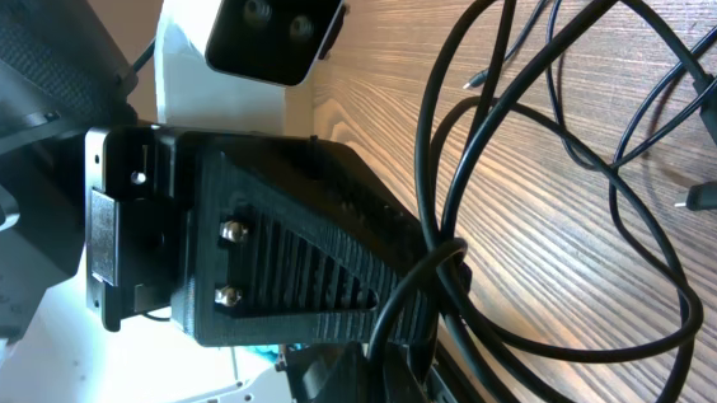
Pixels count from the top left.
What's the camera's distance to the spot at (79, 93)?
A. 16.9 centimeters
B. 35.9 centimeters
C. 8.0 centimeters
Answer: A.
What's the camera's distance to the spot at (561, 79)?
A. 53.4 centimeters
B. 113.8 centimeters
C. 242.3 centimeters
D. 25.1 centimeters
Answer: D.
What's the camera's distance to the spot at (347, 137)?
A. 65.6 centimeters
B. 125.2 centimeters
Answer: A.
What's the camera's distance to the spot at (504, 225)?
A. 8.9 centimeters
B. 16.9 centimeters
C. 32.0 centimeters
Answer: C.
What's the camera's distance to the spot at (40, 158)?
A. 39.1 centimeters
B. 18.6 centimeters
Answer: B.
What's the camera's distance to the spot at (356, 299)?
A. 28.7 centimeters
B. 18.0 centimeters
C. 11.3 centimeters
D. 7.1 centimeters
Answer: C.
